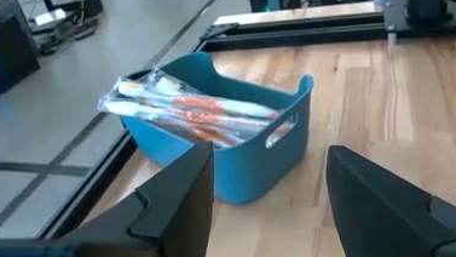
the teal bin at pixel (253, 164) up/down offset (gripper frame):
down by 4.5 inches
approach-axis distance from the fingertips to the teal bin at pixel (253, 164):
8.1 inches
